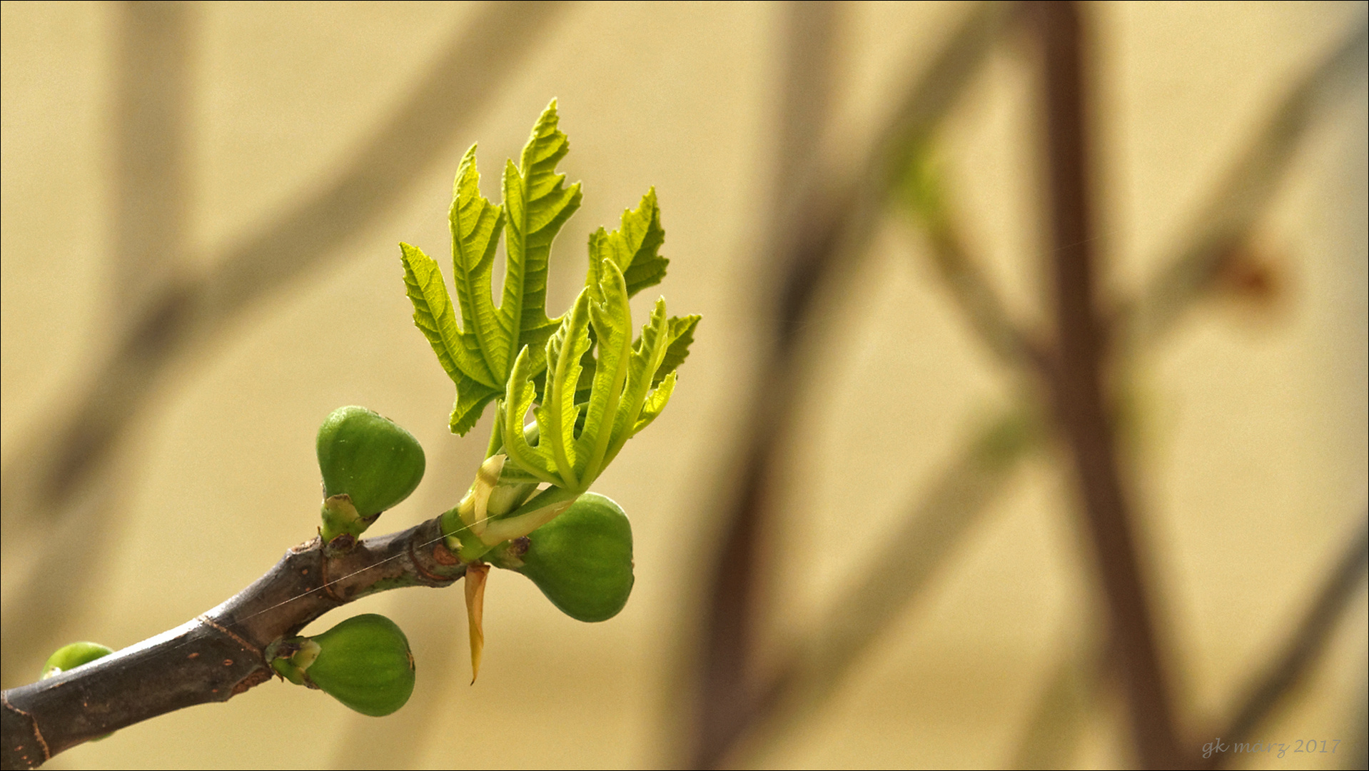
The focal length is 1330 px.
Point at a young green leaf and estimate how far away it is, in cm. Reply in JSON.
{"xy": [533, 235], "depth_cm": 19.6}
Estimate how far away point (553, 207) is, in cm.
19.5
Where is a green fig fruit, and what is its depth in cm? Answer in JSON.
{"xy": [365, 469], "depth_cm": 20.4}
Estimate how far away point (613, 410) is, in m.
0.181
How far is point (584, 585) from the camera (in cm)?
20.4
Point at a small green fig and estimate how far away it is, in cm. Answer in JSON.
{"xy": [353, 664], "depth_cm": 20.3}
